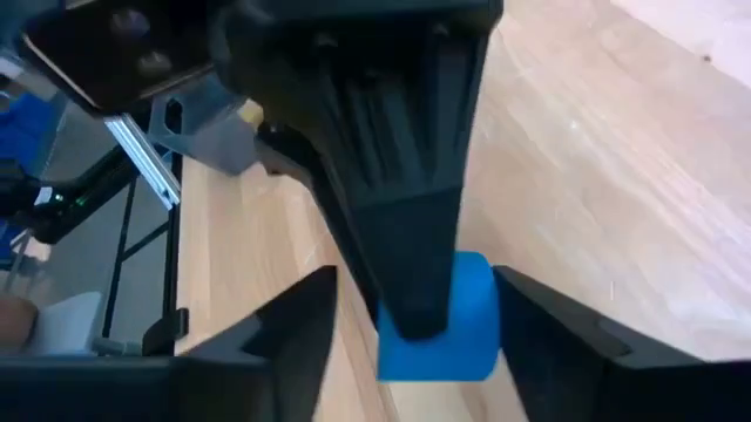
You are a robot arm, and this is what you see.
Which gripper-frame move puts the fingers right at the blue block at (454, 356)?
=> 0.010 meters to the right, 0.013 meters down and 0.017 meters back
